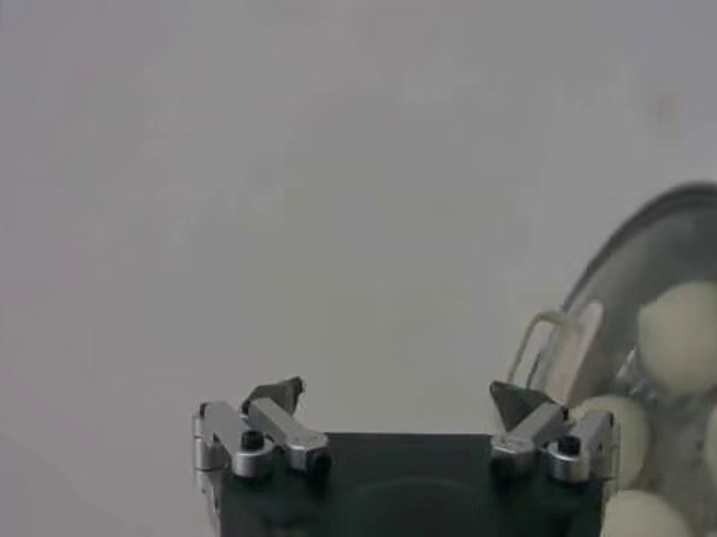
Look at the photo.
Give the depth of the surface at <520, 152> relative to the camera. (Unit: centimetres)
Approximately 62.8cm
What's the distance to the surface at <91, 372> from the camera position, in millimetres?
Approximately 626mm
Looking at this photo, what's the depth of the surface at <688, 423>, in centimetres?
Approximately 31.8cm
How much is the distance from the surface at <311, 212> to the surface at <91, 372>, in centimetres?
Approximately 35.0cm
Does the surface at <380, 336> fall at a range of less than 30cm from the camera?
No
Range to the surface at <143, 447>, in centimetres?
Approximately 63.5cm
